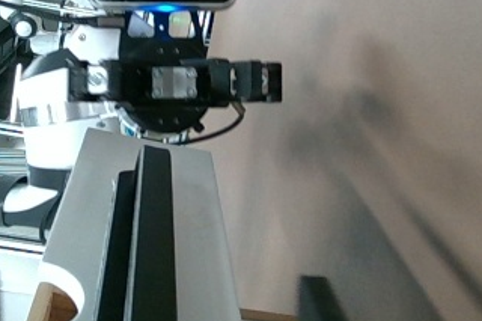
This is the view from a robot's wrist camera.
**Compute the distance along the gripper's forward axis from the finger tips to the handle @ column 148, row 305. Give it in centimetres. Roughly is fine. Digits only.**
3

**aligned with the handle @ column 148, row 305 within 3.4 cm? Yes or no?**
yes

